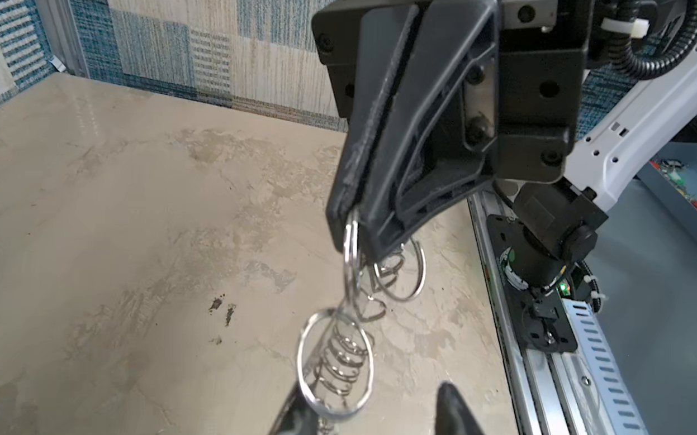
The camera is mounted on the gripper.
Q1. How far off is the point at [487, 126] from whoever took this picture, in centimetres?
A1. It's 12.0 cm away.

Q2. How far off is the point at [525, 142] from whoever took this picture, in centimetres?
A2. It's 13.1 cm away.

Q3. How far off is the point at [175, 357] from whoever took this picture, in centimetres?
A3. It's 36.2 cm away.

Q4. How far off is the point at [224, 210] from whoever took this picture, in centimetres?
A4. It's 49.0 cm away.

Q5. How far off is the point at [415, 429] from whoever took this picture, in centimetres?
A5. It's 34.5 cm away.

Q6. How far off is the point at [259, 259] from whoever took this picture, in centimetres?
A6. It's 44.7 cm away.

